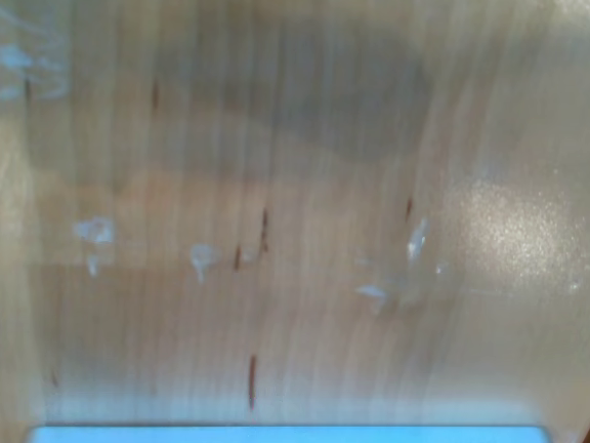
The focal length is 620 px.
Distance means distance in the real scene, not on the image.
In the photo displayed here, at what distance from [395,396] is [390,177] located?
6.3 cm

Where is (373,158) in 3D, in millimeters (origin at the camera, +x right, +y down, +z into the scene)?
(16, -13, 126)

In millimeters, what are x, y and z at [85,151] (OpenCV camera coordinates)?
(-40, -13, 121)

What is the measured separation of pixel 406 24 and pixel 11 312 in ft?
0.333

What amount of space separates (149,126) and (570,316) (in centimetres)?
10.8

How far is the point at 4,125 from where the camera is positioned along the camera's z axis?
4.61 inches

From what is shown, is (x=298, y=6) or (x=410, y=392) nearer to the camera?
(x=298, y=6)

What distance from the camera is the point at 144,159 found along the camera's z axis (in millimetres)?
122

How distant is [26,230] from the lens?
12.8cm

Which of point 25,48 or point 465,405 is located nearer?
point 25,48

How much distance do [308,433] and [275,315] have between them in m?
0.039

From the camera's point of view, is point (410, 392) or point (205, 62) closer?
point (205, 62)

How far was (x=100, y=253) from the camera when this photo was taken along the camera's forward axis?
0.434 ft

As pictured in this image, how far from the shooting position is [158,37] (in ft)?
0.364

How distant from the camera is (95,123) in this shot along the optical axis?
0.388ft

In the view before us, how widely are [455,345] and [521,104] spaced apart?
62mm

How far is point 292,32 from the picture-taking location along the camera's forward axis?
112 mm

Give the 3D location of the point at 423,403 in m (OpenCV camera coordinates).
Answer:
(0.033, 0.047, 0.162)

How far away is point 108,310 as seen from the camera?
14.0 centimetres

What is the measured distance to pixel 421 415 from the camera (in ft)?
0.539

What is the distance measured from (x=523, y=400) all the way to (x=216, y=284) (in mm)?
89
